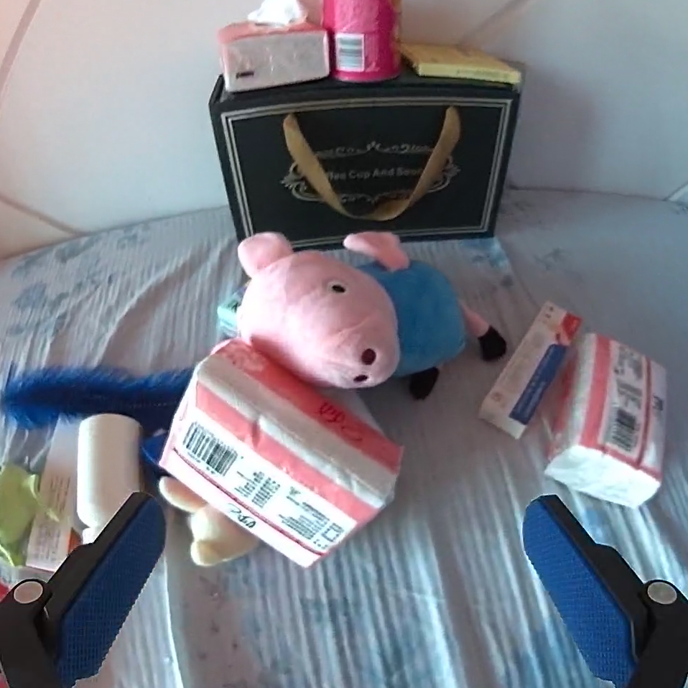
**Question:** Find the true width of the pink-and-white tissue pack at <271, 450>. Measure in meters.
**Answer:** The pink-and-white tissue pack at <271, 450>: about 0.115 m.

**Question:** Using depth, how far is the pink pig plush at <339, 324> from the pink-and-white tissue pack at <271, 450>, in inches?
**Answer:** It's about 2.9 in.

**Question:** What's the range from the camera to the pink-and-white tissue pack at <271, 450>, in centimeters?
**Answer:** 21.8 cm.

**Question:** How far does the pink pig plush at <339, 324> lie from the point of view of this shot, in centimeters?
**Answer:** About 22.6 cm from the camera.

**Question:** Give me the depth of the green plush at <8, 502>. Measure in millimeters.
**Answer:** Roughly 249 mm.

